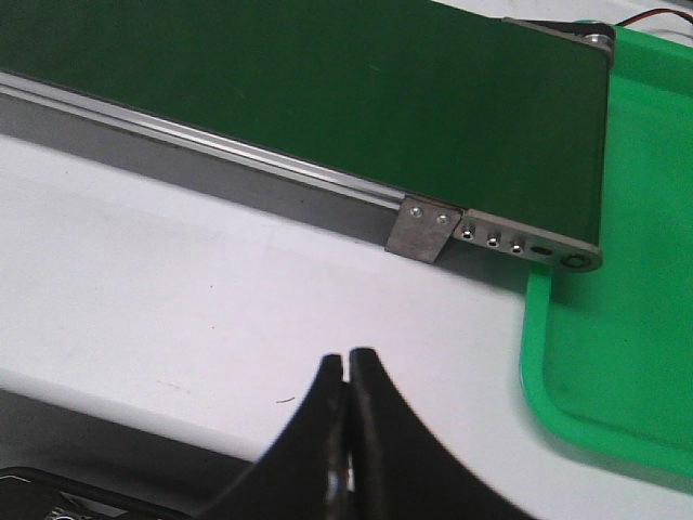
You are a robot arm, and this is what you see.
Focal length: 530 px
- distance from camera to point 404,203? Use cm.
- Maybe 30 centimeters.
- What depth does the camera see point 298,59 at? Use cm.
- Depth: 33 centimeters.
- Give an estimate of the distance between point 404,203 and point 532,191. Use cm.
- I'd say 7 centimeters.
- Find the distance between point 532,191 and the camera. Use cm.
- The camera is 30 centimeters from point 532,191.
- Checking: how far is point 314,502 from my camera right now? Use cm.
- About 6 centimeters from the camera.
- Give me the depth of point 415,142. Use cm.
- It's 31 centimeters away.
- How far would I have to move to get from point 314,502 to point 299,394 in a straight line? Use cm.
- Somewhere around 25 centimeters.
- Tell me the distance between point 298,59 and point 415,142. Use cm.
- It comes to 9 centimeters.
